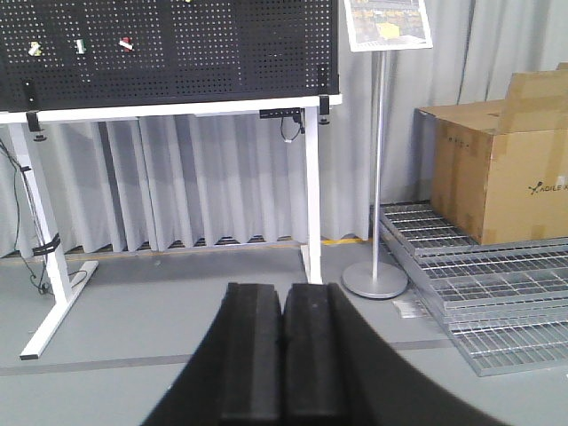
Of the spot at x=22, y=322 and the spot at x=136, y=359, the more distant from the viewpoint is the spot at x=22, y=322.
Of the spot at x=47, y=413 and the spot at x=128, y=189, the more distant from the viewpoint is the spot at x=128, y=189.
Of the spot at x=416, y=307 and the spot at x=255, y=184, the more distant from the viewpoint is the spot at x=255, y=184.
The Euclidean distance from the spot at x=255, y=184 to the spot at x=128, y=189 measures 61 cm.
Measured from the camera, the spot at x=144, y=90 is 133 cm away.
